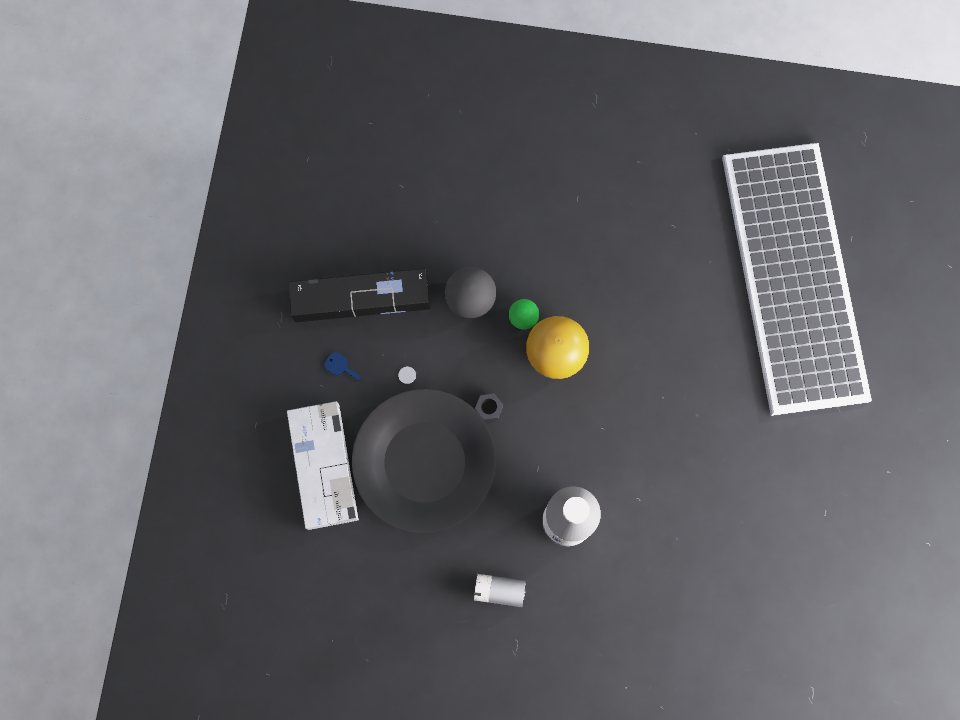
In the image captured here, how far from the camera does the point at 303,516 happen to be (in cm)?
153.1

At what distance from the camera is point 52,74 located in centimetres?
236.5

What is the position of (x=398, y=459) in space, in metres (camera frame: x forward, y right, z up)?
(1.571, -0.105, -0.128)

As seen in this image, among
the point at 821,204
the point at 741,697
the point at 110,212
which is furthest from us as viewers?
the point at 110,212

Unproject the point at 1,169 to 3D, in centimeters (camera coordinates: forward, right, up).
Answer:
(232.4, -91.2, 36.3)

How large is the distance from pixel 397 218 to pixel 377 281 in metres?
0.11

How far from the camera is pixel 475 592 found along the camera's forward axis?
4.950 feet

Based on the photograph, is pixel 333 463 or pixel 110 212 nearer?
pixel 333 463

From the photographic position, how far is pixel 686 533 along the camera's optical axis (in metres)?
1.55

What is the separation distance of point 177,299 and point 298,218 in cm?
70.5

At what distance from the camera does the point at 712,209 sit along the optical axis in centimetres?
164.4

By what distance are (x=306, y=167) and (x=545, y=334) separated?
0.41m

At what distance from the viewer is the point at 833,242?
63.75 inches

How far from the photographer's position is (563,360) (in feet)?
5.03

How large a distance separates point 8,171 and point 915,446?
170.7cm

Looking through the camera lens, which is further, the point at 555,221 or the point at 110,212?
the point at 110,212

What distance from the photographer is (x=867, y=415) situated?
1.58 m

